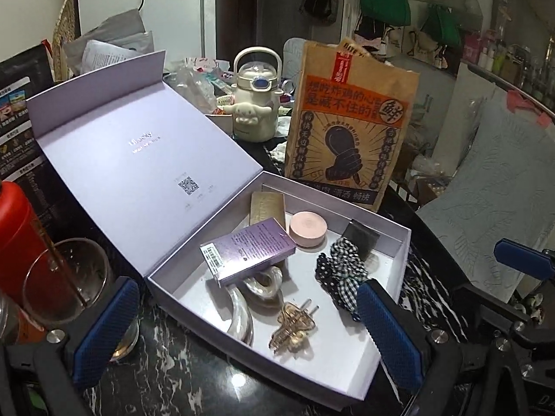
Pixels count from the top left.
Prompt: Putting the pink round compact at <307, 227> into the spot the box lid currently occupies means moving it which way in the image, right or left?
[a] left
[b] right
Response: [a]

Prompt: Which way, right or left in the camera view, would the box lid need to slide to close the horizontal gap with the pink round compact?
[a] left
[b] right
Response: [b]

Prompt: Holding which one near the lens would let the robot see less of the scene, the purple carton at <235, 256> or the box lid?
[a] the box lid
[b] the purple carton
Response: [a]

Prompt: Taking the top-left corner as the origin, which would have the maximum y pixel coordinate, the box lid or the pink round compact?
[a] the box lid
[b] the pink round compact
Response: [b]

